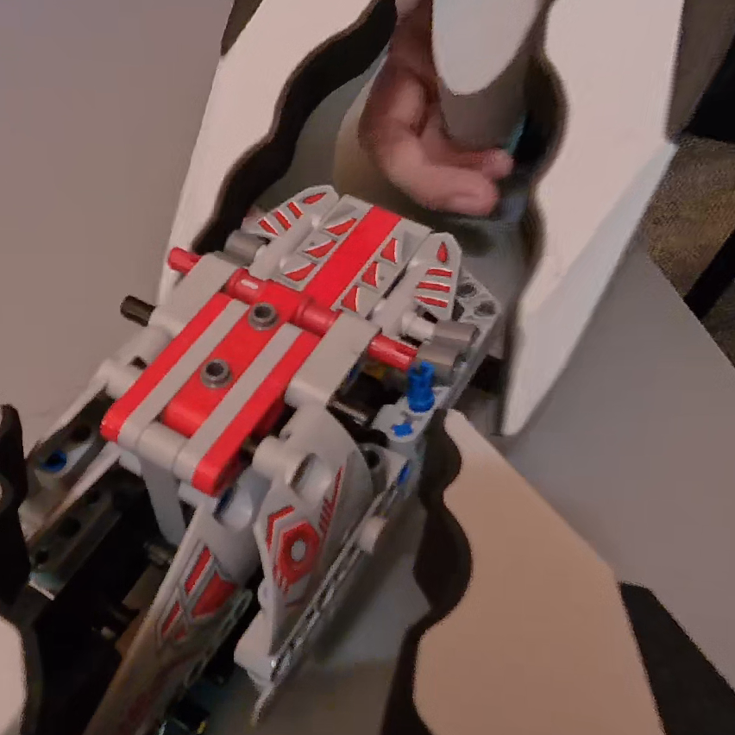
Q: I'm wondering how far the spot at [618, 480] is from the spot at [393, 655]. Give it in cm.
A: 9 centimeters
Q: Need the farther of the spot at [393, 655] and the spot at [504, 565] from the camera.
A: The spot at [393, 655]
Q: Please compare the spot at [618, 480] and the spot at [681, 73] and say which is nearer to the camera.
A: The spot at [681, 73]
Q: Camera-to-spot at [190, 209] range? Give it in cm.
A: 17 centimeters
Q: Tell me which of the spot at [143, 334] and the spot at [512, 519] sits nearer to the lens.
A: The spot at [512, 519]
